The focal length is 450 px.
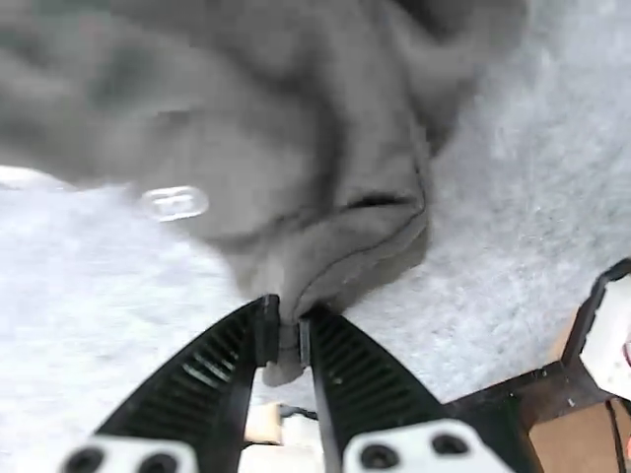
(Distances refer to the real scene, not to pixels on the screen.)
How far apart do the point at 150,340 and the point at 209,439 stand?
0.161m

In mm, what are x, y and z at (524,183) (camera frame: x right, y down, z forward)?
(86, -19, 176)

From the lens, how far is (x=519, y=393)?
0.795 feet

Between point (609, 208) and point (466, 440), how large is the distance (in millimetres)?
150

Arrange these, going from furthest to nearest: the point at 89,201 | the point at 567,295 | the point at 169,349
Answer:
the point at 169,349, the point at 567,295, the point at 89,201

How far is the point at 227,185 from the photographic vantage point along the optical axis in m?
0.161

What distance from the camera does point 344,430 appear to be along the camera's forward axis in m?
0.082

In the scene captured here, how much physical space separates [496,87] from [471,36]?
0.072 feet

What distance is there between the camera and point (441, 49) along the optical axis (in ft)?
0.458

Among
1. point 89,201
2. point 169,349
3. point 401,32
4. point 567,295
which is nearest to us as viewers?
point 401,32

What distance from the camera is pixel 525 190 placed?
0.582 ft

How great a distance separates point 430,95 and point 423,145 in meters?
0.018

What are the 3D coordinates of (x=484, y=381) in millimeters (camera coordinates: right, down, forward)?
(96, 80, 240)

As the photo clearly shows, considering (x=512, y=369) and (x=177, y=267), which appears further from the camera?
(x=512, y=369)

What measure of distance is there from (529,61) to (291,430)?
213mm

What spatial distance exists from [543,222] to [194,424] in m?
0.162

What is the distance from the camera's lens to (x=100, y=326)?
0.223 metres

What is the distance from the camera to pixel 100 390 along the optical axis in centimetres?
25.0

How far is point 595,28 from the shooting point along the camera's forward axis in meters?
0.143

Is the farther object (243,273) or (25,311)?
(25,311)

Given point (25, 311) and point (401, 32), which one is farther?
point (25, 311)

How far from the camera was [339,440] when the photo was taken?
0.079 meters

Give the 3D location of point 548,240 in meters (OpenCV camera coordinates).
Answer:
(0.103, 0.004, 0.191)
